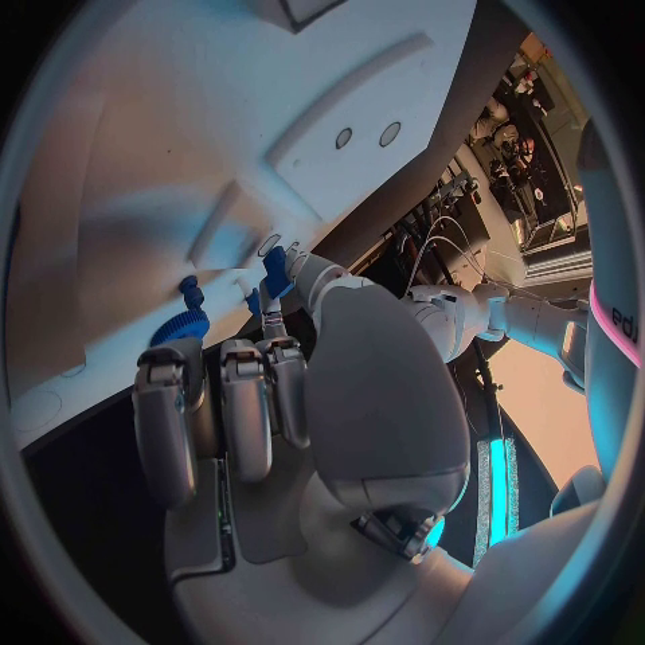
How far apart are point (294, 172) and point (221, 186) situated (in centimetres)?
4.2

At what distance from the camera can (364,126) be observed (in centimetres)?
8.6

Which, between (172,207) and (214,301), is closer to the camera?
(172,207)

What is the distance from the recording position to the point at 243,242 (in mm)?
114

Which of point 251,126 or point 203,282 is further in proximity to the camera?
point 203,282

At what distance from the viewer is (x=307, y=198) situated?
12.0 cm

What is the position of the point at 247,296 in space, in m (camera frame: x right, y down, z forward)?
(-0.069, -0.021, 0.169)

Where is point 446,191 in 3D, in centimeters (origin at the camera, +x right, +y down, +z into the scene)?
(89.2, -72.9, 94.1)

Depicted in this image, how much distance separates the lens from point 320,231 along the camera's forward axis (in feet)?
0.654

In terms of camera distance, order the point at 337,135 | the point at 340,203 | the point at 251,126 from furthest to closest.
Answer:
the point at 340,203 → the point at 337,135 → the point at 251,126

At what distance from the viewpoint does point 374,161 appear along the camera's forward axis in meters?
0.130

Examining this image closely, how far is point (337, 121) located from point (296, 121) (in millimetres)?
23

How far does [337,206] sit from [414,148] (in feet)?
0.356

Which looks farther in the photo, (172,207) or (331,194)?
(331,194)

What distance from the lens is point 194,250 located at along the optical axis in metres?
0.092

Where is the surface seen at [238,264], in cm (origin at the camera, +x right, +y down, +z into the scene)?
(-6.1, -3.6, 12.9)

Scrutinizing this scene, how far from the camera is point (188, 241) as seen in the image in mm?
84

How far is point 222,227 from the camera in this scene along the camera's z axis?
0.088 m

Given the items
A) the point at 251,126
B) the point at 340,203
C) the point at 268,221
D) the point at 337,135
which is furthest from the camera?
the point at 340,203

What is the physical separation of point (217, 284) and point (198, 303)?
0.037 meters

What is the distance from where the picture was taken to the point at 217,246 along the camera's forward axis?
96mm

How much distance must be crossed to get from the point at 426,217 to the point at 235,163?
2.385 feet

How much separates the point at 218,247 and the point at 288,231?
0.212 feet
